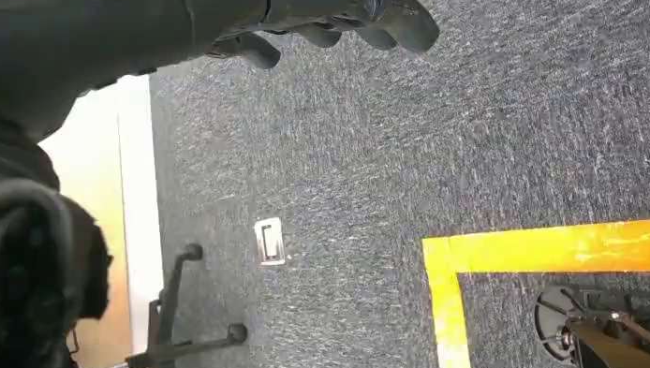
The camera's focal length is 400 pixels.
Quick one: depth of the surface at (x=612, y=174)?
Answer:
42.2cm
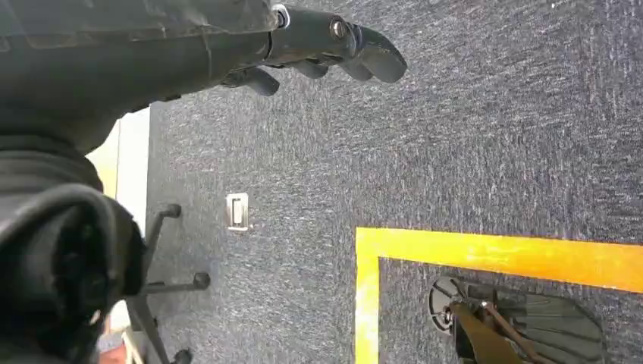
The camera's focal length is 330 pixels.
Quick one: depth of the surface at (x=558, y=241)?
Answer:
42.6cm
